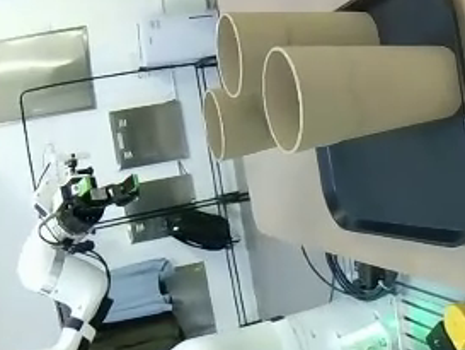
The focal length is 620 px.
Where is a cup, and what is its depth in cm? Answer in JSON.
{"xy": [329, 96], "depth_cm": 45.7}
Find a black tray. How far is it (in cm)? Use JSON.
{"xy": [407, 185], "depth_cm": 64.3}
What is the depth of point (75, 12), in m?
4.004
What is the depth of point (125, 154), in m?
4.193
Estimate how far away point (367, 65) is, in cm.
47.3
